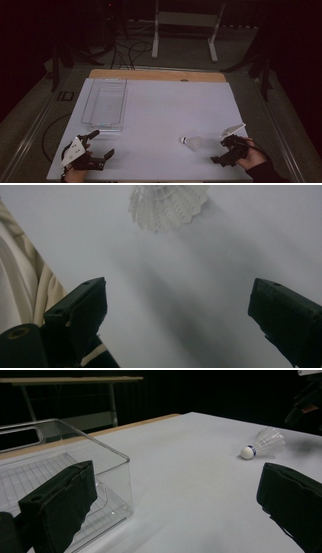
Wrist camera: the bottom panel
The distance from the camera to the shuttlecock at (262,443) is 34.7 centimetres.
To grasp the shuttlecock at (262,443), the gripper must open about 4.9 centimetres.
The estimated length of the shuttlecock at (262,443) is 7.8 centimetres.
